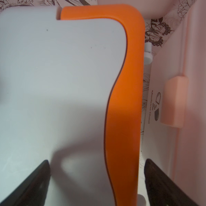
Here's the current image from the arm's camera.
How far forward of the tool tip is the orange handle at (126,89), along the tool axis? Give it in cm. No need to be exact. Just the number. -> 2
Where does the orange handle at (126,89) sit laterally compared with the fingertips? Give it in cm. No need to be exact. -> 2 right
